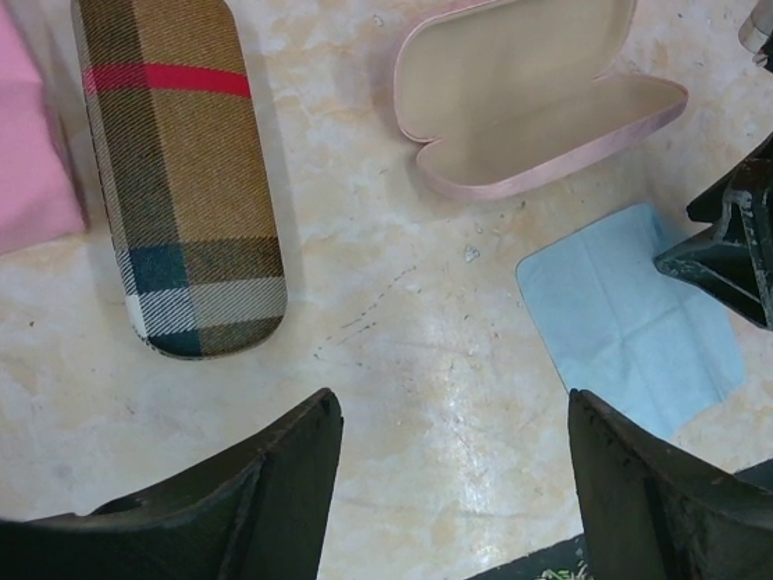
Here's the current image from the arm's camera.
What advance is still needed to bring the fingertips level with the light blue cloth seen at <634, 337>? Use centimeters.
13 centimeters.
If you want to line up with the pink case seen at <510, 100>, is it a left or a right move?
Right.
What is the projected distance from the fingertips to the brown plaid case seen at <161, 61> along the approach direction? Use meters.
0.13 meters.
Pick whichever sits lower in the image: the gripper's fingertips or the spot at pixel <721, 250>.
The gripper's fingertips.
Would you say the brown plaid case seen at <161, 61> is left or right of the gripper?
Left.
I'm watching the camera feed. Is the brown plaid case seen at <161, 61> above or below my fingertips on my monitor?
Above.
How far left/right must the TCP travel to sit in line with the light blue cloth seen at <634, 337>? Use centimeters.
Right 11 centimeters.
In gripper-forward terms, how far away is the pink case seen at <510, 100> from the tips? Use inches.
8 inches.
